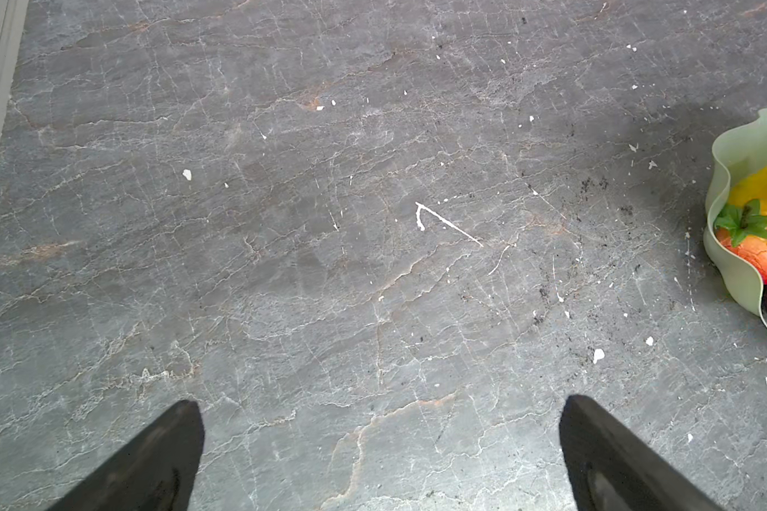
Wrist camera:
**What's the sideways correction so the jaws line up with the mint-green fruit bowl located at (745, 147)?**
Right 34.1 cm

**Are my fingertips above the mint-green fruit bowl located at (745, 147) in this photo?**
No

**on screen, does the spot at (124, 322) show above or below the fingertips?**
Above

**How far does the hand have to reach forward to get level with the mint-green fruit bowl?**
27.7 cm

